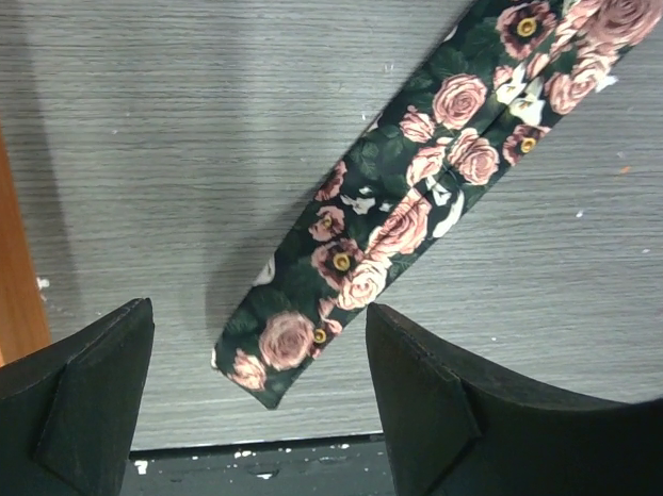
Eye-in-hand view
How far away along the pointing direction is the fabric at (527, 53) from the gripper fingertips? 10.8 cm
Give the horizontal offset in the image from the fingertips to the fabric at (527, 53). Right by 11.3 cm
